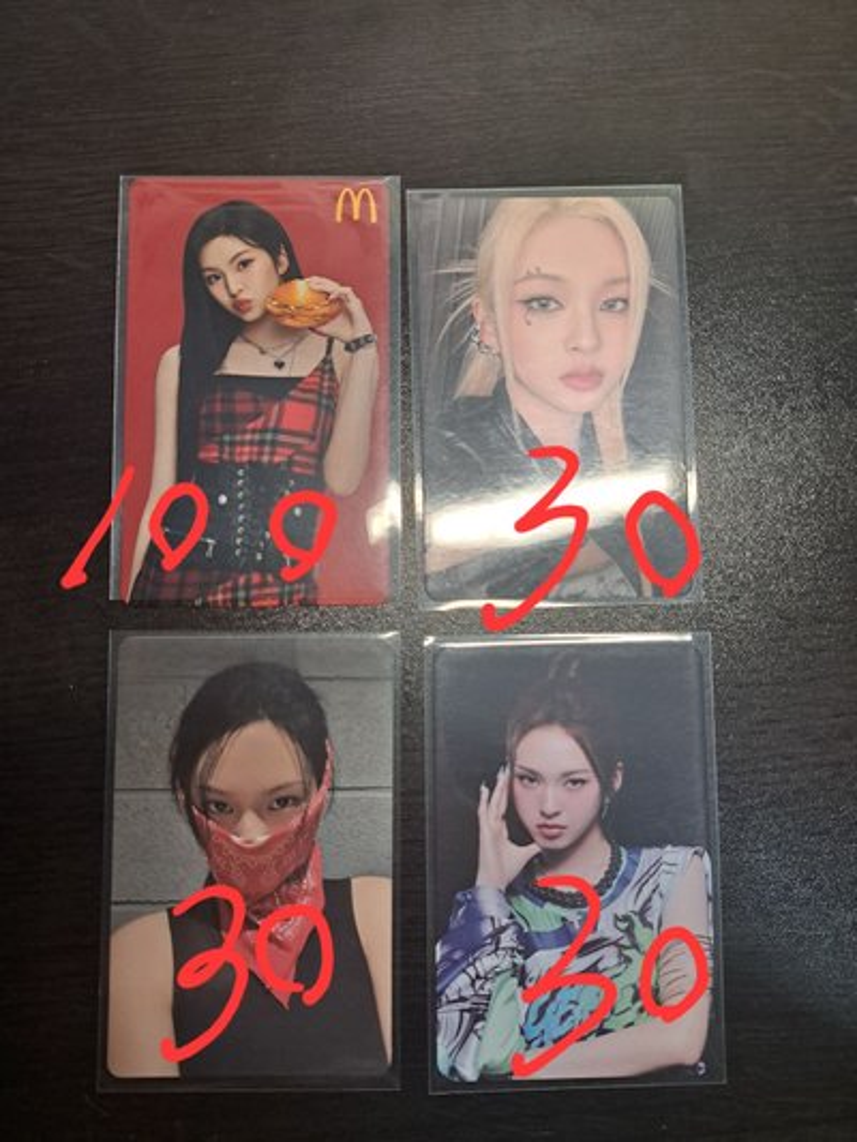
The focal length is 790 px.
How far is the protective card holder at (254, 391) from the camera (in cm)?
16.4
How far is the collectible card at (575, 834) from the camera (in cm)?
16.0
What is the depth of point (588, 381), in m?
0.166
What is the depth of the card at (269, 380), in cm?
16.4
